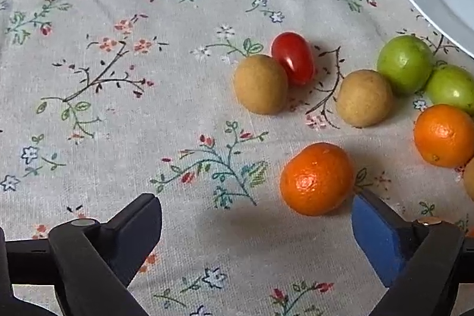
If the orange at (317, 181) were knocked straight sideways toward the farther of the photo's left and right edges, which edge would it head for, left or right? left
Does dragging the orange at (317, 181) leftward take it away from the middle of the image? no
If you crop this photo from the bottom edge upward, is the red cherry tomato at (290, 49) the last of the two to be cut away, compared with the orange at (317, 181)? yes
